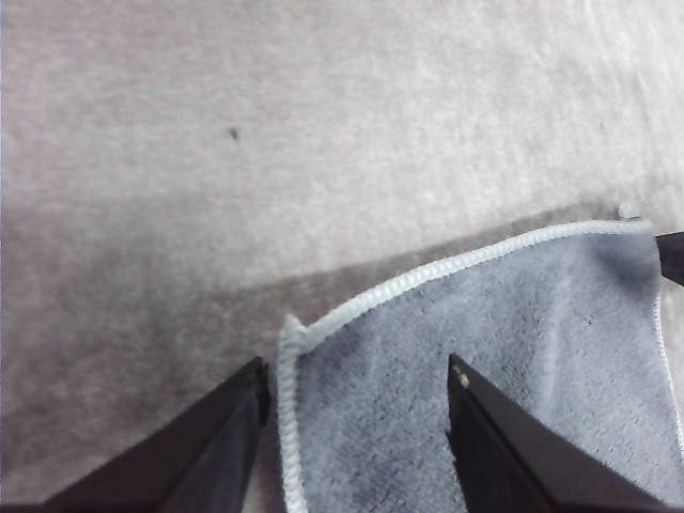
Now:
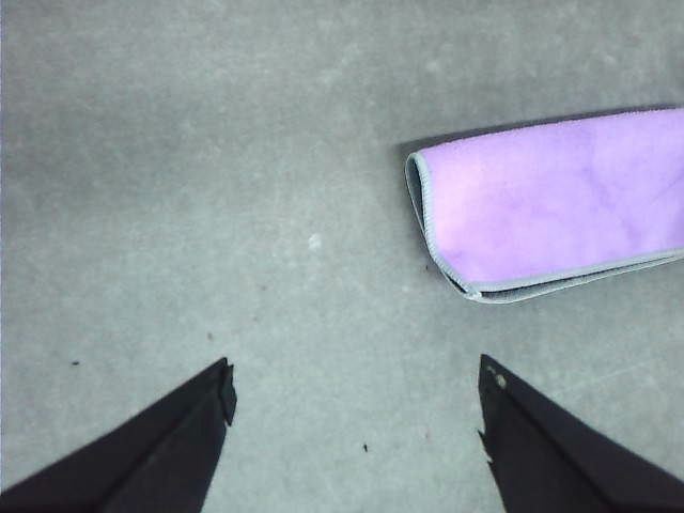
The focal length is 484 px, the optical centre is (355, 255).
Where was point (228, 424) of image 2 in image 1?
on the gripper
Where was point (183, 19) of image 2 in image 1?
out of view
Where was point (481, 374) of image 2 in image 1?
on the gripper
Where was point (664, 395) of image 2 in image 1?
out of view
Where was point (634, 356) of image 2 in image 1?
out of view
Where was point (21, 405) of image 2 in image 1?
out of view
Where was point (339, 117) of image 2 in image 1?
out of view
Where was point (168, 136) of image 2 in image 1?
out of view
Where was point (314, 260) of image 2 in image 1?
out of view
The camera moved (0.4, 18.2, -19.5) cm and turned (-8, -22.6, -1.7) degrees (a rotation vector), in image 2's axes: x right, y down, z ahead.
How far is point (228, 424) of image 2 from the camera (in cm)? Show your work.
Match in image 1: it moves with the camera, so can't triangulate
Depth by eye ≈ 11.8 cm
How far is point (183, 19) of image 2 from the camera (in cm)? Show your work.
Match in image 1: out of view, so can't triangulate
Depth by eye ≈ 29.6 cm
